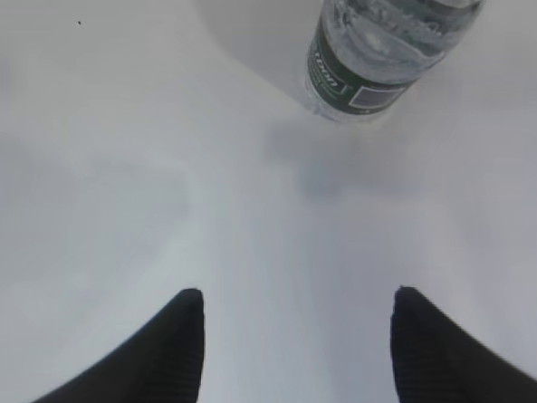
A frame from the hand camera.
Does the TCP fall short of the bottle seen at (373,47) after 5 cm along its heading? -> Yes
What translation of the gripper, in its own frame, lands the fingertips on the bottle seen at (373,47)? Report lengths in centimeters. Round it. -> 3 cm right; 7 cm up; 8 cm forward
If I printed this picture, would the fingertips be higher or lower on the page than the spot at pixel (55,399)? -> Higher
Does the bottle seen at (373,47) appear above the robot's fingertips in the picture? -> Yes
